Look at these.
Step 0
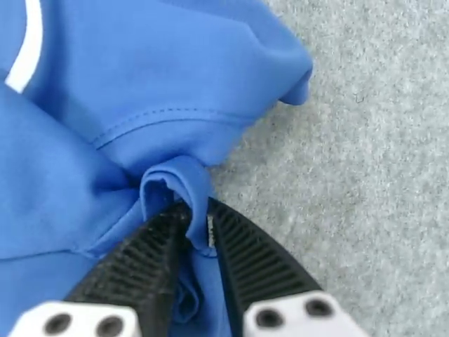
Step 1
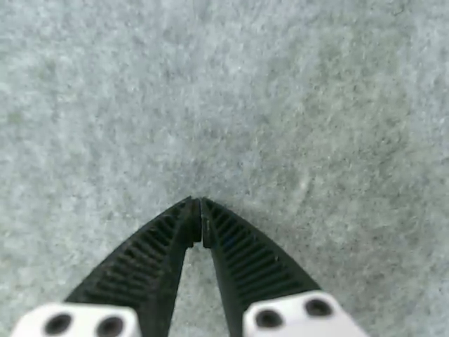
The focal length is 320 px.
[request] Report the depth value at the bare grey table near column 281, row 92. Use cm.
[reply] 12.1
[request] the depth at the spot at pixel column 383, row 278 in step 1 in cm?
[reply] 14.1
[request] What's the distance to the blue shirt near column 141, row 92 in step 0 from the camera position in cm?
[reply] 12.2
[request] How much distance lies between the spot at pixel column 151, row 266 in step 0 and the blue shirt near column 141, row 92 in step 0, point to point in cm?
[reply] 6.5
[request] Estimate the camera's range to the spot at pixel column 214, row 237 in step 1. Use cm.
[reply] 10.7
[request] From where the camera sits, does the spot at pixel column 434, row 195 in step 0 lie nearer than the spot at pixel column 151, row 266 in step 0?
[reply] nope
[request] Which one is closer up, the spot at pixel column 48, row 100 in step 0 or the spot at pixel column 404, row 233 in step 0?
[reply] spot at pixel column 48, row 100 in step 0
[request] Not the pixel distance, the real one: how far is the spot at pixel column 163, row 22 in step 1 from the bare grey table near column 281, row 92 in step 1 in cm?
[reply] 4.9
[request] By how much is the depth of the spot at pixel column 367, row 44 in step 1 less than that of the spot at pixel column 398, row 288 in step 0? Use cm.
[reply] 4.9
